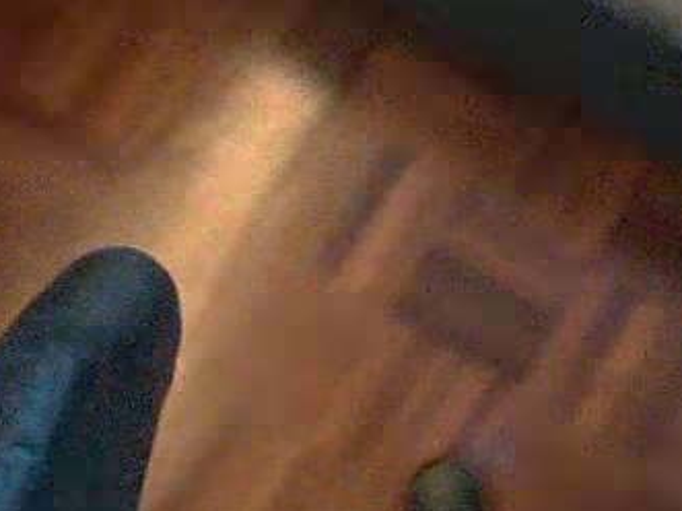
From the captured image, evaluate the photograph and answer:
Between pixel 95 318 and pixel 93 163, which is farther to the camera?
pixel 93 163

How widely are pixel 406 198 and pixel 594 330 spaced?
186 mm

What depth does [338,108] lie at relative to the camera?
698 mm

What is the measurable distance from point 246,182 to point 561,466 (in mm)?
343

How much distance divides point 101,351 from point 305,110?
2.088ft

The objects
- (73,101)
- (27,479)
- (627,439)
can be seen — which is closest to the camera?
(27,479)

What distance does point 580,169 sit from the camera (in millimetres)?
679

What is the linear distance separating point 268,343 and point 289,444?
82 millimetres

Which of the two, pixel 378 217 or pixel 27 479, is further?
pixel 378 217

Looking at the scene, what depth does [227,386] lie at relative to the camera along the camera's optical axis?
0.671 metres

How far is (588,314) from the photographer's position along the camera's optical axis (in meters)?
0.666

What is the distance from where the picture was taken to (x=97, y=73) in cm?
73.7

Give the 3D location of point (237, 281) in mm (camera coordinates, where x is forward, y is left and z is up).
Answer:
(683, 84, -21)

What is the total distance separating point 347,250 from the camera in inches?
26.82

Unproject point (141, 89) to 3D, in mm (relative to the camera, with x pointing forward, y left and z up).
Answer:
(723, 172, 142)

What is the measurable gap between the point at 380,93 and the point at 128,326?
631 mm

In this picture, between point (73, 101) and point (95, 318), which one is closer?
point (95, 318)

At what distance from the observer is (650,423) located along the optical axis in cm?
65.3

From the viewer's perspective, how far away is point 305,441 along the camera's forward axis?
0.660 meters

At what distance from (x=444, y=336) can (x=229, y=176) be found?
0.722ft

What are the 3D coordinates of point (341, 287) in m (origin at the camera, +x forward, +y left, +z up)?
(0.678, 0.001, -0.026)

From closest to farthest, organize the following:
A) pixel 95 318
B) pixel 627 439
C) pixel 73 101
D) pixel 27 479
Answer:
pixel 27 479
pixel 95 318
pixel 627 439
pixel 73 101

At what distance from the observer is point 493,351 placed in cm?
66.5
